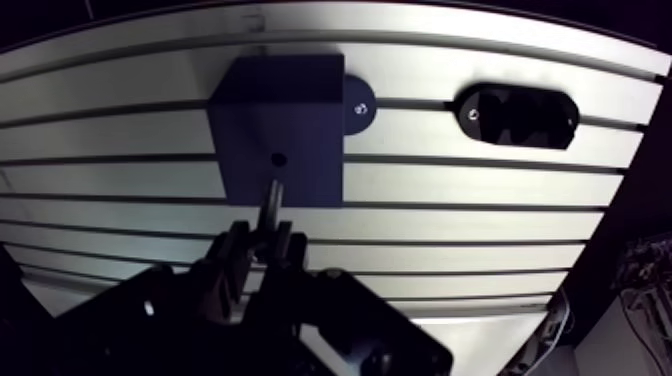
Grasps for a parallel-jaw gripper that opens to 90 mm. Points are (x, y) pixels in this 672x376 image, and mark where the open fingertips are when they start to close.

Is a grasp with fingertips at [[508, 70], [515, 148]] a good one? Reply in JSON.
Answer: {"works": true}

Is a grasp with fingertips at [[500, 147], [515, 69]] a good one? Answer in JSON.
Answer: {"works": true}

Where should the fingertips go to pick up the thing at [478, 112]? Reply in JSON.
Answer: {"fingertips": [[517, 66], [527, 152]]}

